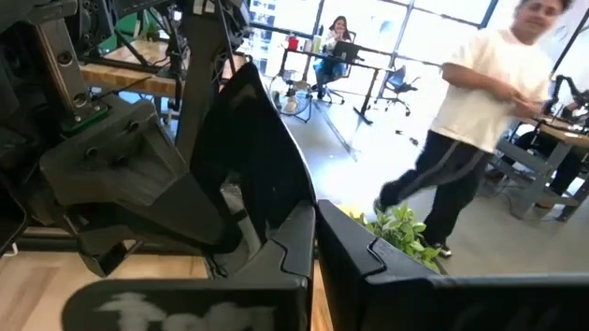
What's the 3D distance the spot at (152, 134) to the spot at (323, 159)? Roughly 2.93 m.
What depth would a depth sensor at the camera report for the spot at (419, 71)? Roughly 4.67 m.
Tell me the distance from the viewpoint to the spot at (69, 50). Roughly 0.12 m.
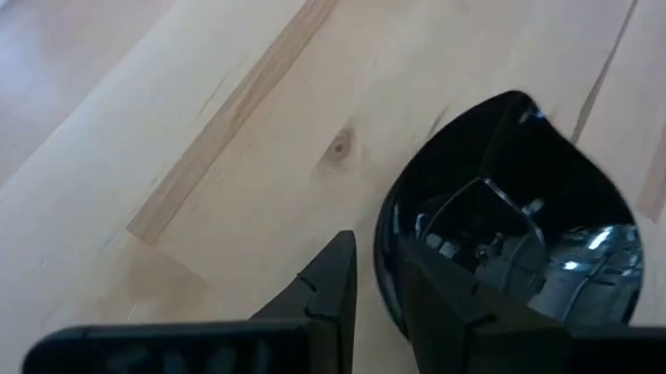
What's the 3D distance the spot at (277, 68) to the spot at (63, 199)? Roughly 0.09 m.
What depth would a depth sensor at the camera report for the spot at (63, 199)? Roughly 0.13 m.
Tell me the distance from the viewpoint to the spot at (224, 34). Roughly 0.15 m.
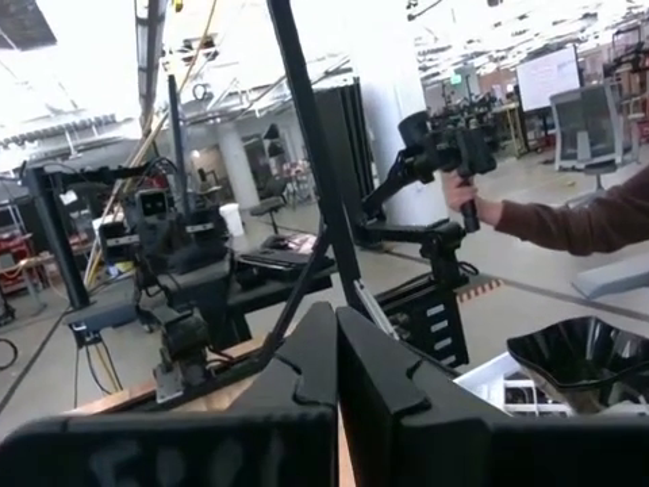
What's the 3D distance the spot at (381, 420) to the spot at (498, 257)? Roughly 3.00 m.
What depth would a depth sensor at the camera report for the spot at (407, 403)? Roughly 0.06 m.
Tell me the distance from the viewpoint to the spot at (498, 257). Roughly 2.86 m.
